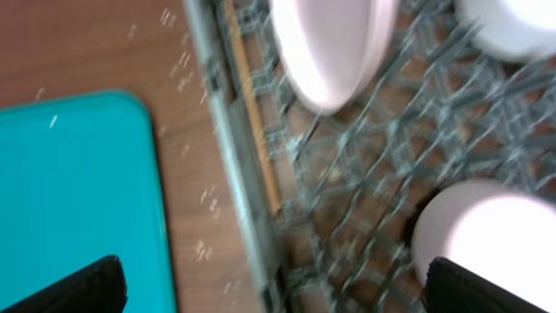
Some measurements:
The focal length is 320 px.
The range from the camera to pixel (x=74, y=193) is 372 millimetres.
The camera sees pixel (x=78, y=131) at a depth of 375 millimetres.
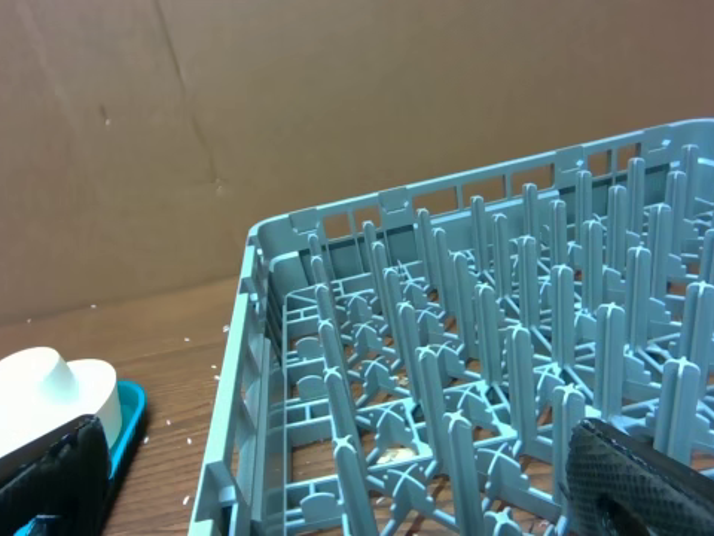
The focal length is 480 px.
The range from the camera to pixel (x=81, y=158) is 564 millimetres.
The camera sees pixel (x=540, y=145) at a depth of 591 millimetres.
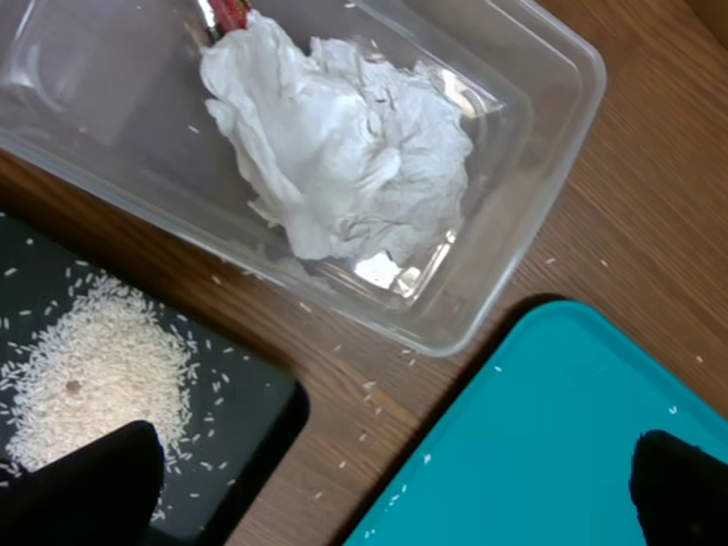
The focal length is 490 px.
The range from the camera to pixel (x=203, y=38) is 316 millimetres.
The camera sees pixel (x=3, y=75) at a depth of 309 millimetres.
